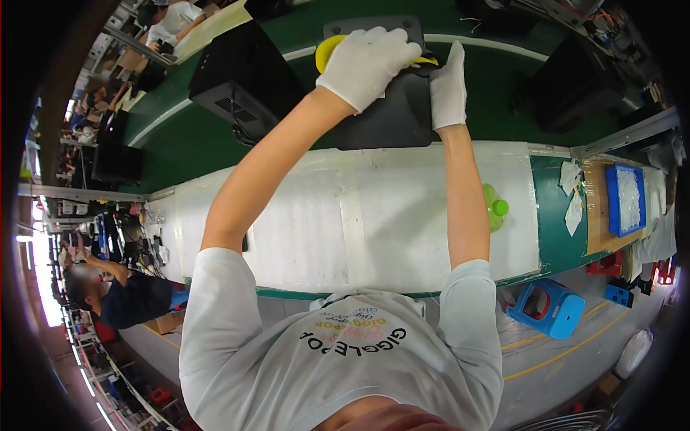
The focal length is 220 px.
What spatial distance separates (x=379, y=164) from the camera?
1.903ft

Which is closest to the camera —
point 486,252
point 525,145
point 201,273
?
point 201,273

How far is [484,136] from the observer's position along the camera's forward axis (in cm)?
54.5

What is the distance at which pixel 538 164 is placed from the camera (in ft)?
1.673

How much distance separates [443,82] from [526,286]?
1462 millimetres

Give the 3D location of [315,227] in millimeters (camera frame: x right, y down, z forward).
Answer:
(-112, 31, 605)

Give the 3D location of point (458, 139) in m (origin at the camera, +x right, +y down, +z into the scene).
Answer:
(0.138, -0.103, 0.259)

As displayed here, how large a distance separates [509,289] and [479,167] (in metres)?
1.237

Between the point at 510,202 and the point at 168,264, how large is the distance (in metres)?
1.365

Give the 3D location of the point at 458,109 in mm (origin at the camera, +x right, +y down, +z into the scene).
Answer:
(127, -132, 227)

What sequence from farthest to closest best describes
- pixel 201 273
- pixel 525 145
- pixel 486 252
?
pixel 525 145
pixel 486 252
pixel 201 273

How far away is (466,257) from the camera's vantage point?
0.955ft

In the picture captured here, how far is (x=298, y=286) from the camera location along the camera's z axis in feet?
2.007

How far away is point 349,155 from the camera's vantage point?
1.935 ft

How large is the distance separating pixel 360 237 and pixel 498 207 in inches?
14.06

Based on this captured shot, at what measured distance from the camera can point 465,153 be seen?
0.263 metres

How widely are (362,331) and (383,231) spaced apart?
1.081ft

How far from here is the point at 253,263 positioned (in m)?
0.643

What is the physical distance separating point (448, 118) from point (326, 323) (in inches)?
12.75

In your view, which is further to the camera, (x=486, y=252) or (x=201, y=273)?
(x=486, y=252)

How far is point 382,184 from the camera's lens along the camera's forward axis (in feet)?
1.901
